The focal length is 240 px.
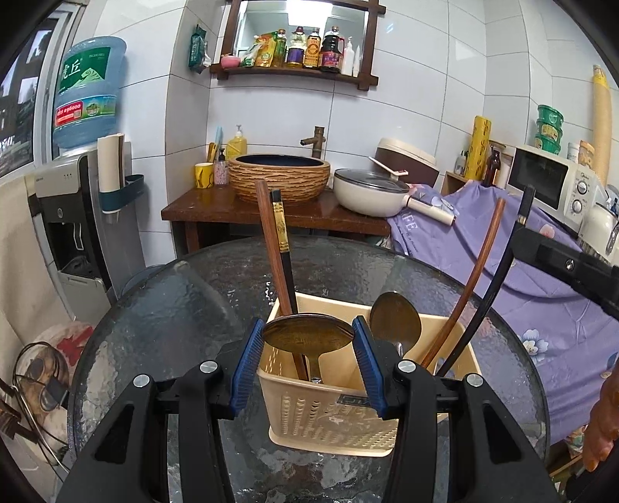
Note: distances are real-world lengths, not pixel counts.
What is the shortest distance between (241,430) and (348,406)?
0.16 metres

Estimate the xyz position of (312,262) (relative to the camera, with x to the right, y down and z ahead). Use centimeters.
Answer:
(0.7, 0.4, 51.2)

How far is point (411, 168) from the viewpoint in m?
0.86

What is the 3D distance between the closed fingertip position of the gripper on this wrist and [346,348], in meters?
0.07

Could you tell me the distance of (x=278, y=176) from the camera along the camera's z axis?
69.4cm

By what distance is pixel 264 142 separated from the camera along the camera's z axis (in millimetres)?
1009

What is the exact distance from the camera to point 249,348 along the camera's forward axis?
90mm

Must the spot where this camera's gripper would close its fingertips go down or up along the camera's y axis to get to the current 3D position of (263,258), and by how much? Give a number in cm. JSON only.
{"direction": "up", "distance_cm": 3.9}

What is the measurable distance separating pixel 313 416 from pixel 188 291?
0.33 metres

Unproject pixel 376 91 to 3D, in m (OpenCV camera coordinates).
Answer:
(0.320, -0.808, 0.895)

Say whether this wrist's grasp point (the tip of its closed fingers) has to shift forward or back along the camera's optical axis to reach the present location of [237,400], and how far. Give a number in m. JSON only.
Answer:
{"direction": "back", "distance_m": 0.066}

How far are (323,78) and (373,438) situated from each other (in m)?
1.20

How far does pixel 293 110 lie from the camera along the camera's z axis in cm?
94.0

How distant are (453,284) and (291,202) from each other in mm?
553

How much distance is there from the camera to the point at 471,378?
0.201 feet

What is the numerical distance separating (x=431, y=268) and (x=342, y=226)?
31.6 cm

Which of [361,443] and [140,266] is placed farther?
[140,266]

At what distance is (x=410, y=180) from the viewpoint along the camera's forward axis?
0.88 metres

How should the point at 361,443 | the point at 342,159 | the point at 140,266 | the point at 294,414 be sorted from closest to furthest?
1. the point at 294,414
2. the point at 361,443
3. the point at 140,266
4. the point at 342,159

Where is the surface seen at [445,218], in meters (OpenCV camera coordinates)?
(0.447, -0.137, 0.683)

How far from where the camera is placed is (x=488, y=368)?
0.28 metres

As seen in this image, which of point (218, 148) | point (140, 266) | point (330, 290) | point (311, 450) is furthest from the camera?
point (218, 148)

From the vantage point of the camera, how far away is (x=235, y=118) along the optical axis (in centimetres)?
93.8

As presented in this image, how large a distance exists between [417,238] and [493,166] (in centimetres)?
58.5

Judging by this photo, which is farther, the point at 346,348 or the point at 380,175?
the point at 380,175

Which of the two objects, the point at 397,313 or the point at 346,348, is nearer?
the point at 397,313

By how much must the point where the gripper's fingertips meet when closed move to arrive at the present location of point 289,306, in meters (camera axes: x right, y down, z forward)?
(-0.013, -0.004, 0.026)
